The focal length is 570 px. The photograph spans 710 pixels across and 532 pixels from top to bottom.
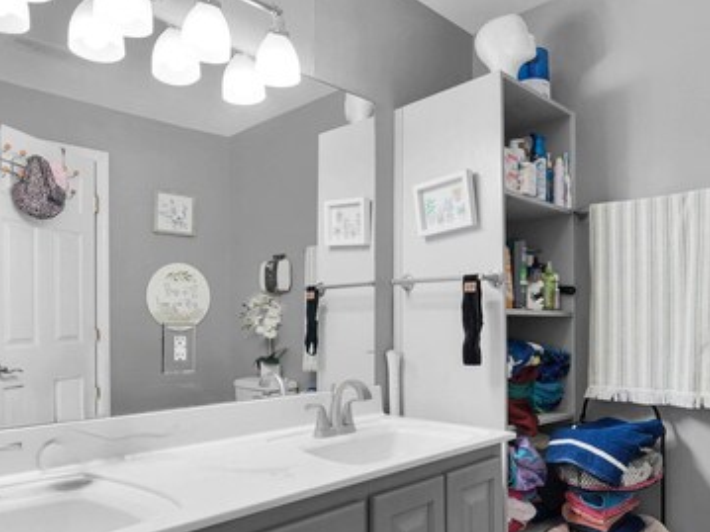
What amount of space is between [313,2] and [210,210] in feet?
2.93

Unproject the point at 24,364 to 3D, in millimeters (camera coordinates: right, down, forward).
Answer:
(-798, 245, 1392)

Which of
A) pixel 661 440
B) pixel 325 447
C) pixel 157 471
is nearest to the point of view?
pixel 157 471

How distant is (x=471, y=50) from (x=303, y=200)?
1.33m

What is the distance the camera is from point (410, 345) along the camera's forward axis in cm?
220

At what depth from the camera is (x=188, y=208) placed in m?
1.71

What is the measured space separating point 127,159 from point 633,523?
80.1 inches

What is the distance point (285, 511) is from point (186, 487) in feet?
0.74

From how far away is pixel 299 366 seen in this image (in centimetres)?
199

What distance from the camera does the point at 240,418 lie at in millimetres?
1751

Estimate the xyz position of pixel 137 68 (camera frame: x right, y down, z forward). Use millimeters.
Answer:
(-603, -543, 1670)

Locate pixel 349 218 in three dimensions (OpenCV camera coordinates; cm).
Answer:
(-2, -17, 216)

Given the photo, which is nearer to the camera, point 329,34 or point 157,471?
point 157,471

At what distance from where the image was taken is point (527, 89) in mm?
2139

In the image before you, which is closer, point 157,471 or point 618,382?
point 157,471

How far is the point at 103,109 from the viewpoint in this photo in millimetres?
1591

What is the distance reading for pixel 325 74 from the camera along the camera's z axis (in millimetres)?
2133

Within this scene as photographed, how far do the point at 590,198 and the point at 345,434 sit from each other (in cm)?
139

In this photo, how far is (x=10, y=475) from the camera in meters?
1.29

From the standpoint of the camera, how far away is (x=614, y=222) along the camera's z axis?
2.15 metres

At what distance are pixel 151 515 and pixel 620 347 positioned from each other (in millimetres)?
1736

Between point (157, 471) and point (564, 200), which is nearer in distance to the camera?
point (157, 471)

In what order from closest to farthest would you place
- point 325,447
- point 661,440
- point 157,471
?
point 157,471, point 325,447, point 661,440
